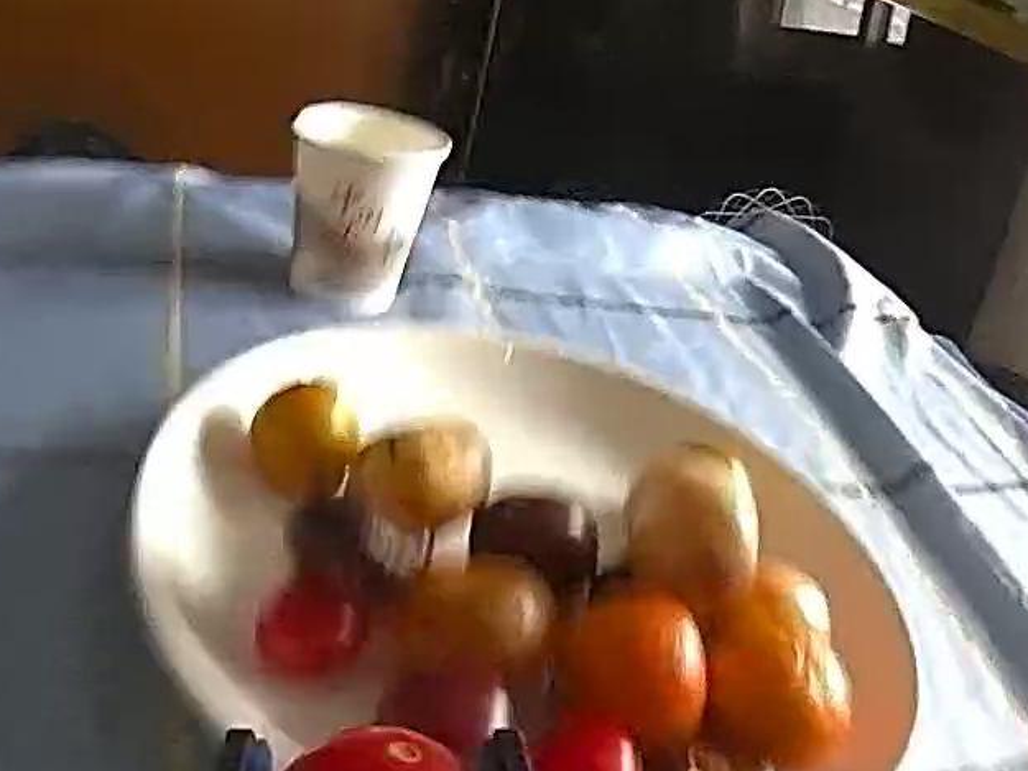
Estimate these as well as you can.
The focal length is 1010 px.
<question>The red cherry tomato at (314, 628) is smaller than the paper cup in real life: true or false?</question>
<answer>true</answer>
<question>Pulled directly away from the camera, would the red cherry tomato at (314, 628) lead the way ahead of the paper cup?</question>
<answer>no</answer>
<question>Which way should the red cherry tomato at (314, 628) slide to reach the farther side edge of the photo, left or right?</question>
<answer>right</answer>
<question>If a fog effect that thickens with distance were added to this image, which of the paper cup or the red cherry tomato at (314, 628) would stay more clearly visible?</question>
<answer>the red cherry tomato</answer>
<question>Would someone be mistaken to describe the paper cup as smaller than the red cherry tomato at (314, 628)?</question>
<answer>yes</answer>
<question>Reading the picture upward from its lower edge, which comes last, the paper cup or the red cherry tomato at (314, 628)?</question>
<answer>the paper cup</answer>
